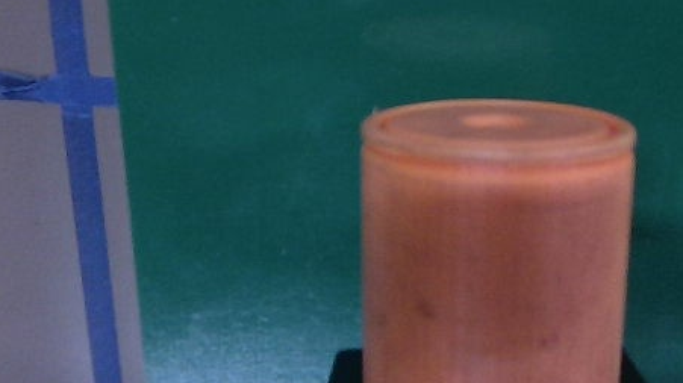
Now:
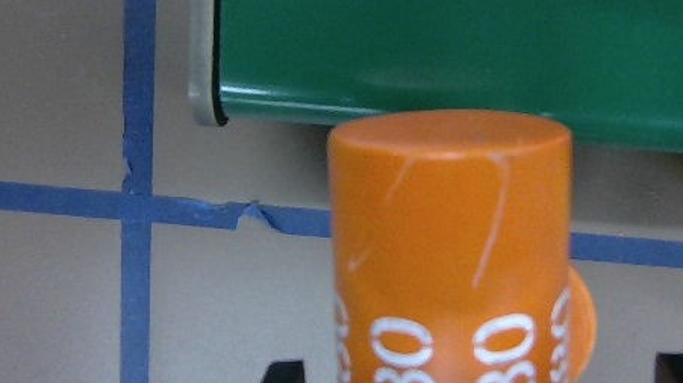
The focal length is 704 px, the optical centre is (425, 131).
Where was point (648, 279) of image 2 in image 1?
out of view
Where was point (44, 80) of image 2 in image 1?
out of view
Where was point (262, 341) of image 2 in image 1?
out of view
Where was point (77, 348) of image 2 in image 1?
out of view
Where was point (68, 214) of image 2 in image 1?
out of view
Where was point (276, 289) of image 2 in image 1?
out of view
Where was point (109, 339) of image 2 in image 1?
out of view
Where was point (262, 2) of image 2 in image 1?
out of view
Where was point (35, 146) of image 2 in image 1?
out of view
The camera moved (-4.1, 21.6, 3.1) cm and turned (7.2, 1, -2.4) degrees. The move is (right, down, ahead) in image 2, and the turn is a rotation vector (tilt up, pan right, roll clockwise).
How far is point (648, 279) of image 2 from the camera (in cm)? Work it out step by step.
Same point in image 1: out of view, so can't triangulate
Depth by eye ≈ 25.0 cm
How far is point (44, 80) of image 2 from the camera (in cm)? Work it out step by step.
Same point in image 1: out of view, so can't triangulate
Depth by eye ≈ 22.9 cm
